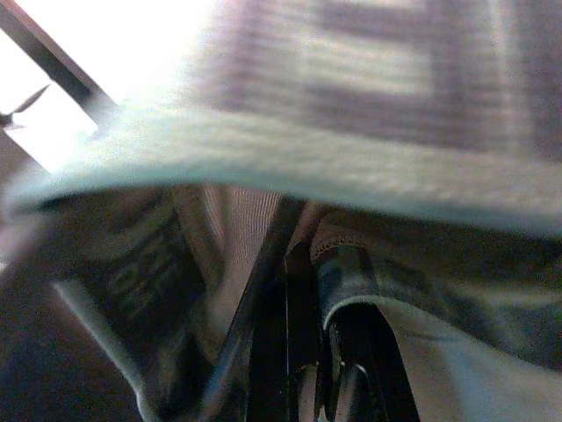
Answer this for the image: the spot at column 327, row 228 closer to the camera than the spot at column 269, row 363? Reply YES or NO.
NO.
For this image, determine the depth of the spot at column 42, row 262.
9.0 centimeters.
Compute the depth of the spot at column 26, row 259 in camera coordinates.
9.1 centimeters.
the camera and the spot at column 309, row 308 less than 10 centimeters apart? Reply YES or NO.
YES.
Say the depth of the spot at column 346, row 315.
7.0 centimeters.
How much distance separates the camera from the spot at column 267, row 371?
6.3 centimeters.
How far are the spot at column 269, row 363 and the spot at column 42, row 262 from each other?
6.6 centimeters.
